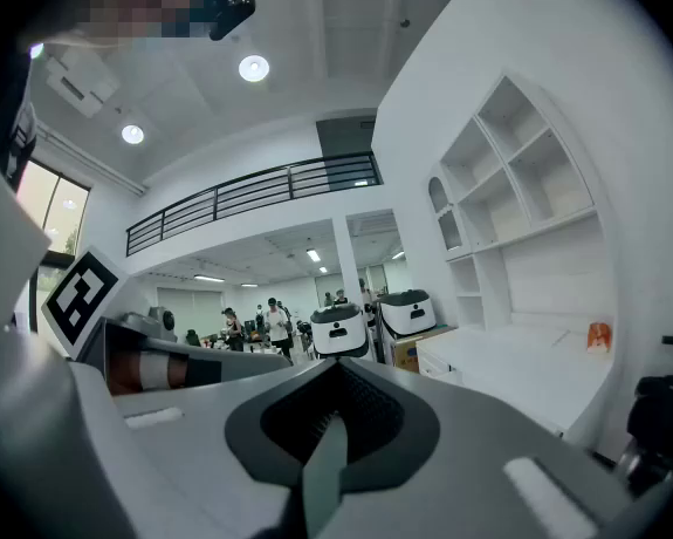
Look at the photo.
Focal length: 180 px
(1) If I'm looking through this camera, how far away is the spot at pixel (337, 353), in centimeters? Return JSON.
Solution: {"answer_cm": 150.7}
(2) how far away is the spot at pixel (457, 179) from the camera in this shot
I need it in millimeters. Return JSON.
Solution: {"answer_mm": 920}
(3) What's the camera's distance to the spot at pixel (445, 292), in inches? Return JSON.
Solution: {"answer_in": 61.5}
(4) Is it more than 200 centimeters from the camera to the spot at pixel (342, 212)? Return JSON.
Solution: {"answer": true}
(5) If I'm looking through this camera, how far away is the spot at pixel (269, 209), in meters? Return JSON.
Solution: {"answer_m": 2.583}
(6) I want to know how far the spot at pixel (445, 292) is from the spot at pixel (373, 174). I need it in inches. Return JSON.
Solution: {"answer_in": 88.7}
